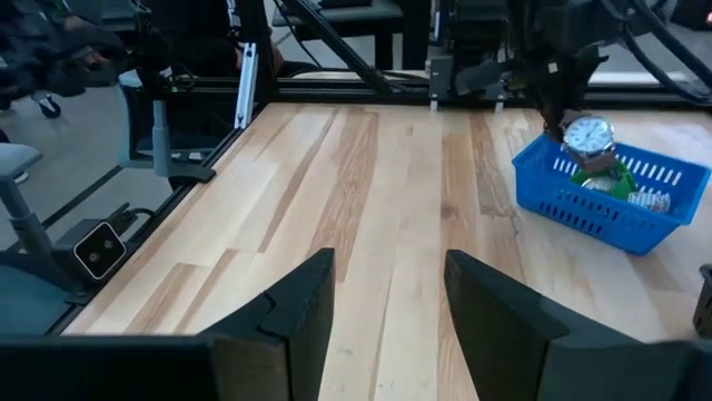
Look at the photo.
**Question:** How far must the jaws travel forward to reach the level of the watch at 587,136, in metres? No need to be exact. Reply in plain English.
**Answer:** The axial distance from the jaws to the watch at 587,136 is 0.25 m.

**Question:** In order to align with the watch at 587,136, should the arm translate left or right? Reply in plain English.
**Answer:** Aligning the TCP with the watch at 587,136 requires a shift to the right.

